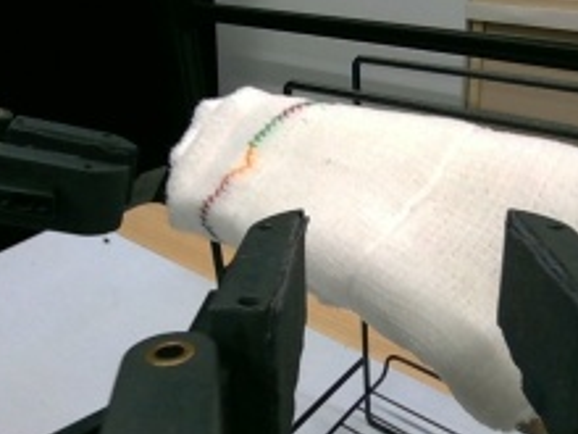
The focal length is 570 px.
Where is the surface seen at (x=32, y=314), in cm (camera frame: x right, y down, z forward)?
(-23.8, 9.1, 56.6)

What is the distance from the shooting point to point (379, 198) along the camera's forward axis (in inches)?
6.67

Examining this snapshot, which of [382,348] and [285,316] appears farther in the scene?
[382,348]

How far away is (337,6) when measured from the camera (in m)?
1.54

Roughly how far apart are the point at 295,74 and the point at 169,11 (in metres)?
0.40

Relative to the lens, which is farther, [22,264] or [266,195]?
[22,264]

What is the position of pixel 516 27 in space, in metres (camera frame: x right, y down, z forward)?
(0.518, -0.431, 1.245)

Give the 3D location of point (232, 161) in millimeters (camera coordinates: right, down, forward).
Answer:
(-19, -20, 207)

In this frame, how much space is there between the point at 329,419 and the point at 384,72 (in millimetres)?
1254

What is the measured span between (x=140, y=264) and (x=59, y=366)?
0.498ft

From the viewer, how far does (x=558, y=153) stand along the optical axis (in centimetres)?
14.7

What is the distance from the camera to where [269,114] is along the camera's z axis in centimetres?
20.7

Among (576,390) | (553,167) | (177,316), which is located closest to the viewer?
(576,390)

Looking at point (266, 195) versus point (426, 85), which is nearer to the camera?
point (266, 195)

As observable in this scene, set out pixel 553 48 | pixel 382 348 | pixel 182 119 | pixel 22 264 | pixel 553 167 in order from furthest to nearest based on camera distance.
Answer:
pixel 182 119
pixel 553 48
pixel 22 264
pixel 382 348
pixel 553 167

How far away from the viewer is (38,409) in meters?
0.46

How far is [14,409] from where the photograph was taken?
0.46 meters

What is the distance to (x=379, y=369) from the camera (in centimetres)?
45.5

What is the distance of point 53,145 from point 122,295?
0.40 meters

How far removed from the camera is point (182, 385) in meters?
0.06

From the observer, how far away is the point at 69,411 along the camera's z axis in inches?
17.83

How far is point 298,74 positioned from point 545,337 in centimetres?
170.1

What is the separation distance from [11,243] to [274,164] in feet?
5.68
